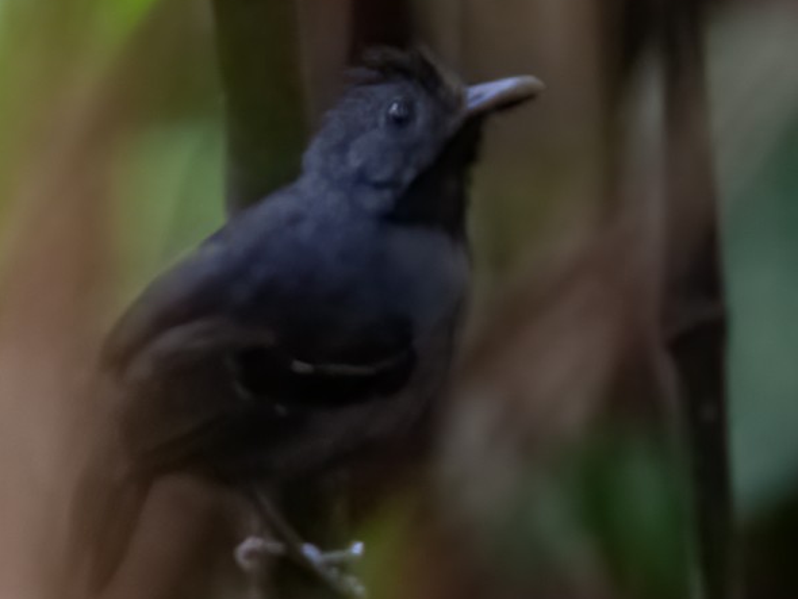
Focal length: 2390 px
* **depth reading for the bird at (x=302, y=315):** 391 millimetres
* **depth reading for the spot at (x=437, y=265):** 413 millimetres
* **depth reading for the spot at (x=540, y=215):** 583 millimetres
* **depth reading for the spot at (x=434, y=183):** 418 millimetres
